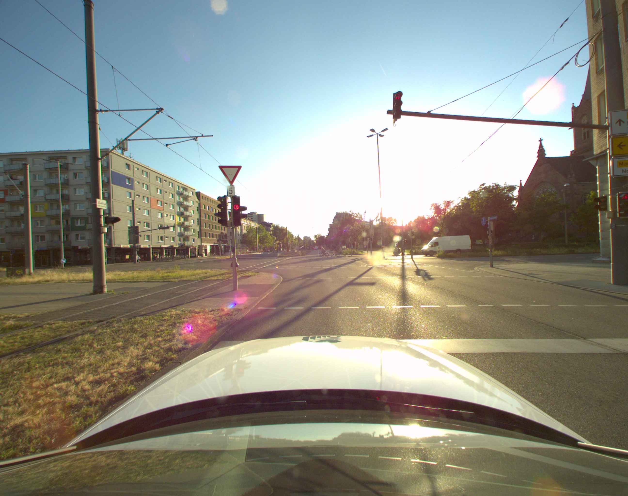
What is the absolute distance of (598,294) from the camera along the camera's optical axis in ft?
23.2

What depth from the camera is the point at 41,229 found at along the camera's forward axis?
142ft

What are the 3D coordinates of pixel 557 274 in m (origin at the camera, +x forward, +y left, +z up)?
(11.23, -11.44, -1.29)

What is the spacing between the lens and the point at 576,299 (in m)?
6.55

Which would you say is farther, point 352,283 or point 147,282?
point 147,282

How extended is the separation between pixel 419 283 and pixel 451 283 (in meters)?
1.25

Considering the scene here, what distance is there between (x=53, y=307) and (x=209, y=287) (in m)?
4.39

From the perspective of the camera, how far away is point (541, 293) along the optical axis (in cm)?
740

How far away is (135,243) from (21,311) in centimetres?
4502

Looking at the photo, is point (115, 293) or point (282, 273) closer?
point (115, 293)

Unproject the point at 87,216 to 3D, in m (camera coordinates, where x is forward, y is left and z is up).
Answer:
(42.99, 42.17, 5.50)

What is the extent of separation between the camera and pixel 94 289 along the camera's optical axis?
9890 millimetres

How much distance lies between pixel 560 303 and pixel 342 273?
9032mm

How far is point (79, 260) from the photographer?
45886mm

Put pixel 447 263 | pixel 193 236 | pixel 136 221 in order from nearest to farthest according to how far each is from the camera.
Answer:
1. pixel 447 263
2. pixel 136 221
3. pixel 193 236

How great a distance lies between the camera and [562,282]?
948 centimetres

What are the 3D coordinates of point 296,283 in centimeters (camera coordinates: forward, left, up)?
(1014, 95, -158)

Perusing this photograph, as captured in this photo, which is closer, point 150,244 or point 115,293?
point 115,293

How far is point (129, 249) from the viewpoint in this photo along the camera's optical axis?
47941mm

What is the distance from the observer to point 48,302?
7593 millimetres

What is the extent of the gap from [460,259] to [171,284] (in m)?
24.3

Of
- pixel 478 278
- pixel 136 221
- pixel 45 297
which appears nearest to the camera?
pixel 45 297

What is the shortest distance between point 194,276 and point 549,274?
18.4 meters
